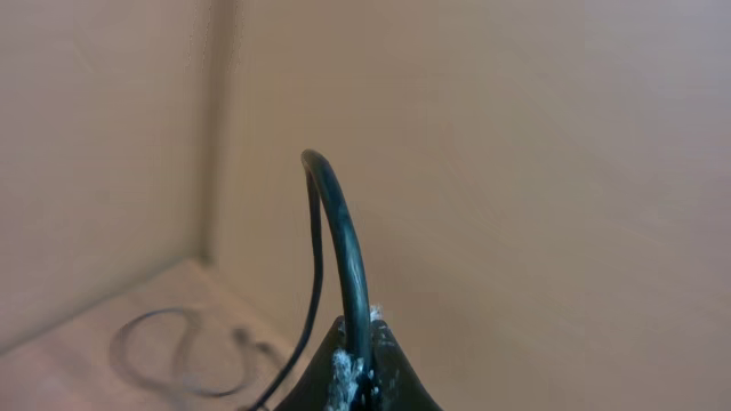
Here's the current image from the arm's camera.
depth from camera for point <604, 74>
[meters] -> 0.315 meters.
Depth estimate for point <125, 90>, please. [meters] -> 0.507 meters.
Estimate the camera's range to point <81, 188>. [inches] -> 20.7 inches.
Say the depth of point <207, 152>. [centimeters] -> 66.7 centimeters.
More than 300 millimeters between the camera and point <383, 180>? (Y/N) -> Y.
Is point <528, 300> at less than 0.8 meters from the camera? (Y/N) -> Y.
